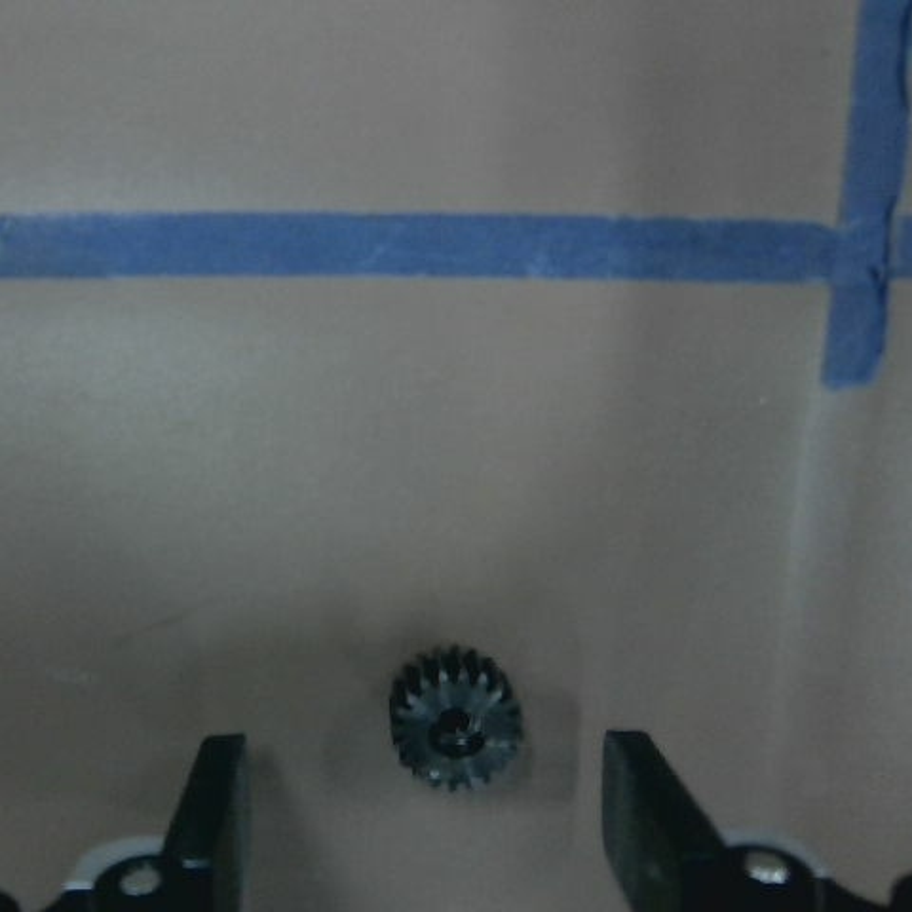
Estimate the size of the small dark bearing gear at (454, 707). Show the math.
Actual size ≈ 2.7 cm
Edge pixels: (449, 649), (461, 785)
Size in pixels = √((461 - 449)² + (785 - 649)²) = 137 px
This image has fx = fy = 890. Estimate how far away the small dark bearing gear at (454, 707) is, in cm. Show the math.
Depth = focal length · actual size / size in pixels = 890 · 2.7 / 137 = 17.5 cm
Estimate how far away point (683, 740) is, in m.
0.17
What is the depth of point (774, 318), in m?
0.15
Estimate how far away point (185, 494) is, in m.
0.16
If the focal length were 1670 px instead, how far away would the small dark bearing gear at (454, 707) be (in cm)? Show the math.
Depth = focal length · actual size / size in pixels = 1670 · 2.7 / 137 = 32.9 cm
